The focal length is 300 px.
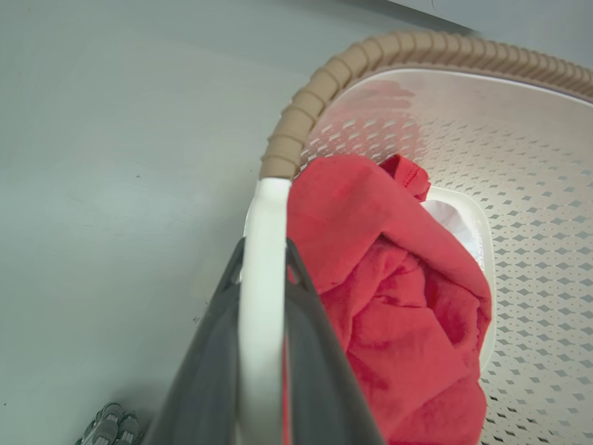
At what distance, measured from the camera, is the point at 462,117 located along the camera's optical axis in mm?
182

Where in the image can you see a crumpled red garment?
(392, 297)

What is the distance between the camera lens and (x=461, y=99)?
0.535 ft

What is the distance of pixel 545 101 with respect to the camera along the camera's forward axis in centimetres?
16.4

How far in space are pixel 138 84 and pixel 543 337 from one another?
1.537ft

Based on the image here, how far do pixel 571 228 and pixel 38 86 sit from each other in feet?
1.689

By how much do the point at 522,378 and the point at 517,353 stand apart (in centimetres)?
2.2

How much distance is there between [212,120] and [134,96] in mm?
92

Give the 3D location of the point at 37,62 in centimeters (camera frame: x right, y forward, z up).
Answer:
(-28.1, 29.5, 17.6)

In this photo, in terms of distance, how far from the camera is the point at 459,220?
30.1cm

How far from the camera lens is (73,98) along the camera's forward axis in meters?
0.305

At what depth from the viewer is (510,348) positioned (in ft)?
0.942

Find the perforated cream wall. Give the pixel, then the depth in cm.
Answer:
[546,217], 25.7 cm

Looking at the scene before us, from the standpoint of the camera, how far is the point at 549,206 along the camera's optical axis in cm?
25.2

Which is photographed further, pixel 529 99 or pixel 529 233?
pixel 529 233

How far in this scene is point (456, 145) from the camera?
0.215 metres

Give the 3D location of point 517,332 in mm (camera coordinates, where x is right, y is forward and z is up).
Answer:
(201, 285, -101)

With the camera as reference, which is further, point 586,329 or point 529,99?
point 586,329
